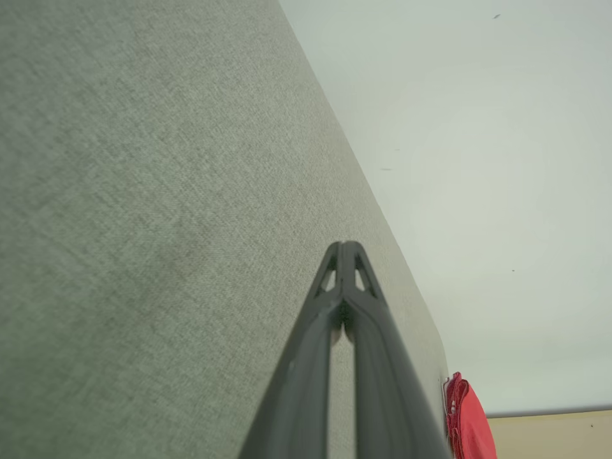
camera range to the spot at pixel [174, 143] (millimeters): 145
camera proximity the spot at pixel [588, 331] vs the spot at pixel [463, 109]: spot at pixel [463, 109]
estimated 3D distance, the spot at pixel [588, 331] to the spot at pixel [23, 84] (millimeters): 972
